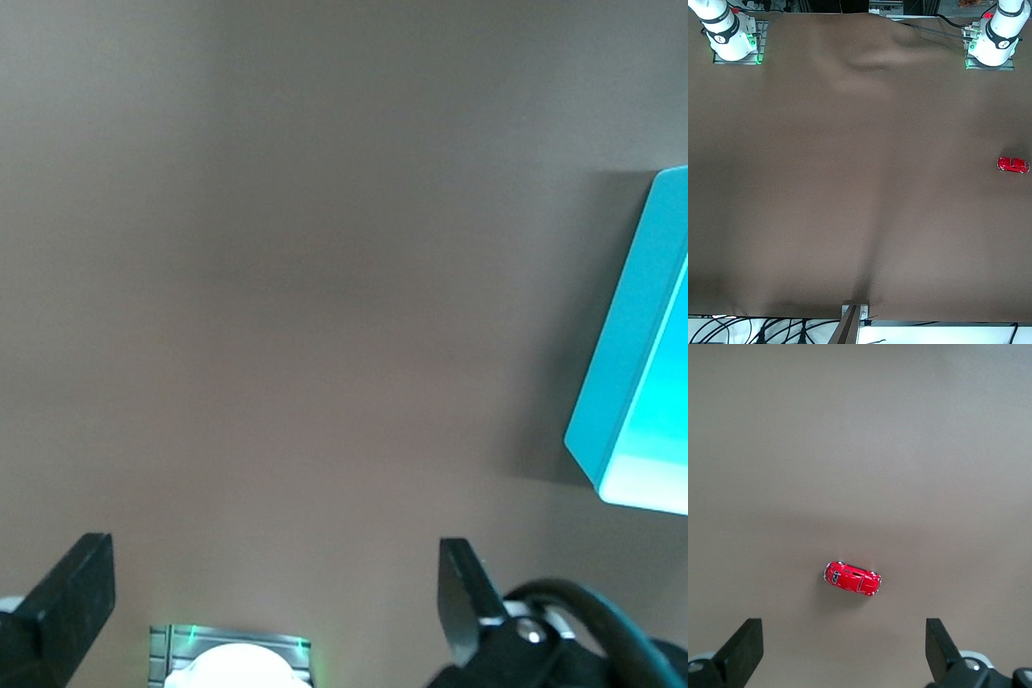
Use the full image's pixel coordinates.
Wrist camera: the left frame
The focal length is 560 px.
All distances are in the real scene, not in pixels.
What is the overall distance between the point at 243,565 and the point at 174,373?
24.9 cm

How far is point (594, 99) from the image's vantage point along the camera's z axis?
1.730 feet

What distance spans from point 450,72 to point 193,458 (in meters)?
0.467

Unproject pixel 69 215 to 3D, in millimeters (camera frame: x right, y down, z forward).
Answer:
(-266, -124, 523)

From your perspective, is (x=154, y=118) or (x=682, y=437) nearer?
(x=154, y=118)

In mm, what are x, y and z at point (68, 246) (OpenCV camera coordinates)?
(-271, -95, 531)

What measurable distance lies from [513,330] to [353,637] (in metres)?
0.424

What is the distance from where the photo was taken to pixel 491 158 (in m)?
0.536

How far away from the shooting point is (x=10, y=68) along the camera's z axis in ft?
1.589

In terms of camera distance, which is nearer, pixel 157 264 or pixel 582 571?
pixel 157 264

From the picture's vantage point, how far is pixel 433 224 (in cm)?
54.9

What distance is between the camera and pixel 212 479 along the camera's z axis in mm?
612

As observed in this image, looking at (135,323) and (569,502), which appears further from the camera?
(569,502)

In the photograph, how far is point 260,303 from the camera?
22.03 inches

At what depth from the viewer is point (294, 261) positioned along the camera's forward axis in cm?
55.0

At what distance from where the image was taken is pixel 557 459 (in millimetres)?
632

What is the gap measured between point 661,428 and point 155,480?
566 mm
